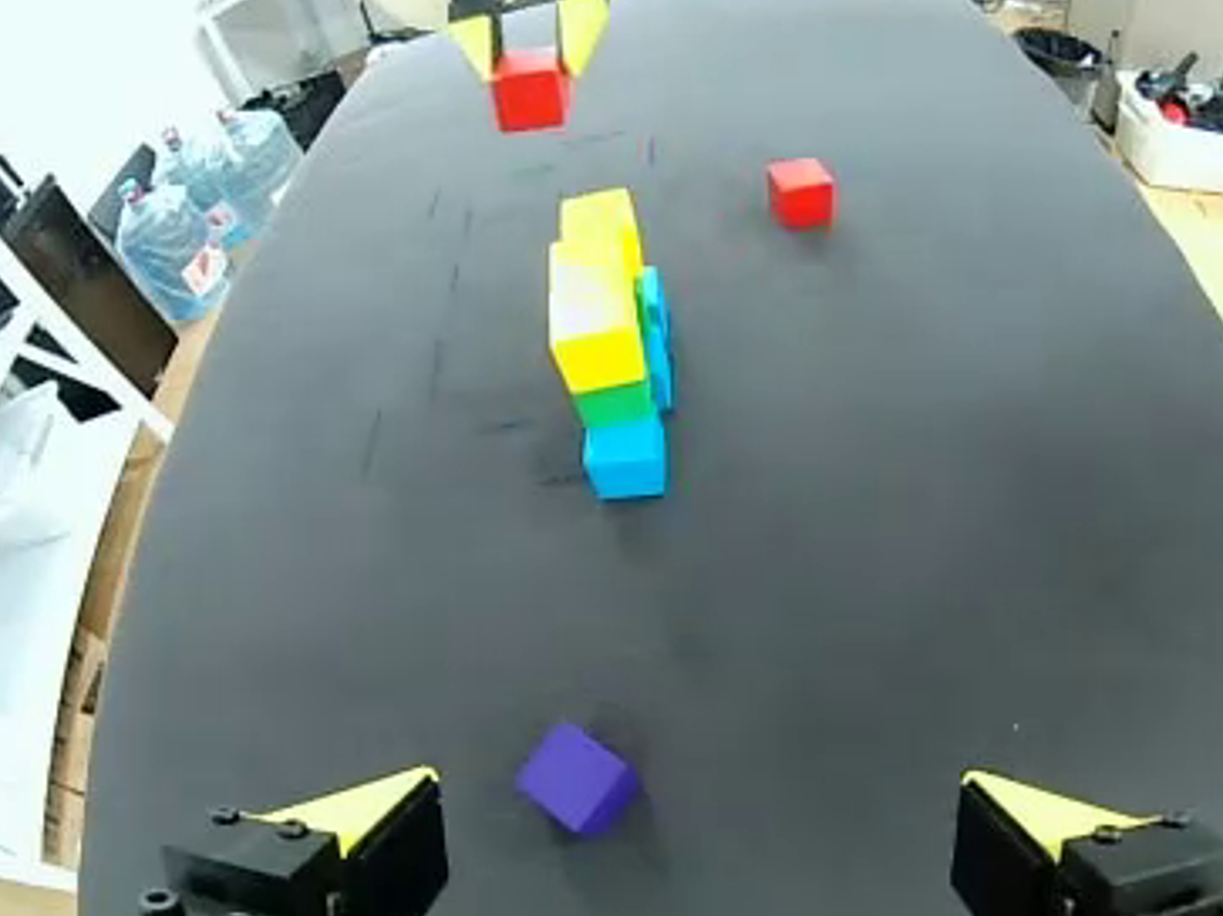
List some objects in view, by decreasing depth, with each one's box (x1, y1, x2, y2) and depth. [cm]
- clear water bottle: [219, 111, 303, 226], 160.8 cm
- clear water bottle: [118, 182, 229, 323], 151.0 cm
- black trash bin: [1014, 27, 1105, 118], 137.7 cm
- blue cube: [583, 414, 667, 502], 29.7 cm
- yellow block: [559, 189, 644, 286], 28.5 cm
- green block: [573, 381, 657, 428], 28.5 cm
- yellow block: [445, 13, 499, 84], 25.8 cm
- yellow block: [549, 246, 647, 394], 25.1 cm
- purple cube: [519, 724, 637, 835], 23.5 cm
- yellow block: [253, 768, 438, 855], 8.5 cm
- yellow block: [964, 771, 1156, 859], 8.5 cm

